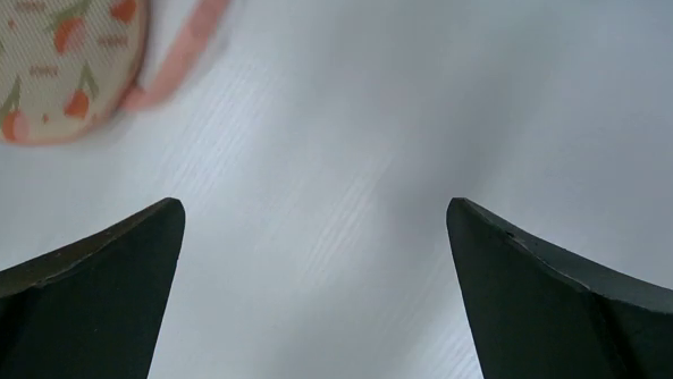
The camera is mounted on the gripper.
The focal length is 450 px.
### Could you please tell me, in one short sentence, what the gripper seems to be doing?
The open gripper seems to be moving over a white surface, without holding anything.

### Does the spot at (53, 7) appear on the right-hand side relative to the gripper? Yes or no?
no

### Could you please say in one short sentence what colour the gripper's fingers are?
The gripper's fingers are black.

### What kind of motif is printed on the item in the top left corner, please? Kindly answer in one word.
Fruit

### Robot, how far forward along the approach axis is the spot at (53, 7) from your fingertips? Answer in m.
0.228 m

